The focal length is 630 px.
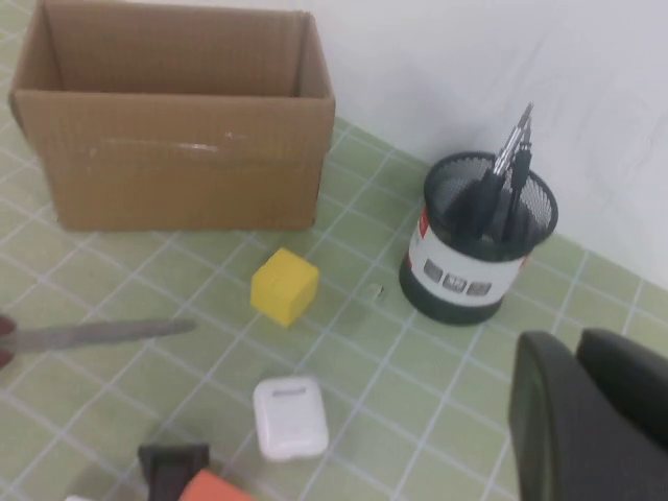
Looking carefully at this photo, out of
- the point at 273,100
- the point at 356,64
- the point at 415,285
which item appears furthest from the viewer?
the point at 356,64

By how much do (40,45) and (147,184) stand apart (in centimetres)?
11.3

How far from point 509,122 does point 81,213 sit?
0.338 metres

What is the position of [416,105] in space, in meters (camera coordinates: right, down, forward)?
(0.080, -0.132, 0.549)

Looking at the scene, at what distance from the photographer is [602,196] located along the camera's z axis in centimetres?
50.1

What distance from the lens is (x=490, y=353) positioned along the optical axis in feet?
1.535

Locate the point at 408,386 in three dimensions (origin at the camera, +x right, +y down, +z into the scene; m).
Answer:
(0.058, 0.091, 0.441)

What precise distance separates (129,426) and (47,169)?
17.9cm

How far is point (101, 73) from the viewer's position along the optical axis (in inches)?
18.99

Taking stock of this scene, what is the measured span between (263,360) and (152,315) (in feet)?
0.275

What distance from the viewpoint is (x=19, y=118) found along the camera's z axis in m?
0.388

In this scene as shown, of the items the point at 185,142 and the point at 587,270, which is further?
the point at 587,270

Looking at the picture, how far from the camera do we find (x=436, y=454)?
0.411 m

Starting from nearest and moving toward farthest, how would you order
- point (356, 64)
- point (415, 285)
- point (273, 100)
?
1. point (273, 100)
2. point (415, 285)
3. point (356, 64)

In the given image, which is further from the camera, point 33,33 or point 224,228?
point 224,228

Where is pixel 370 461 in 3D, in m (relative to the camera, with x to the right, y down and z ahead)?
(0.029, 0.131, 0.402)

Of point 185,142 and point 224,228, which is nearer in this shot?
point 185,142

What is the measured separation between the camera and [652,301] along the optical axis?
519 millimetres

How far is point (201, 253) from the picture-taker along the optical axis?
480 millimetres

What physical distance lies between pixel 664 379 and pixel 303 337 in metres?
0.363

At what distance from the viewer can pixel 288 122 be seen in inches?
16.07

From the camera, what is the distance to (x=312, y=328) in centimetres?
45.5

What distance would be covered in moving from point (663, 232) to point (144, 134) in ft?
1.288
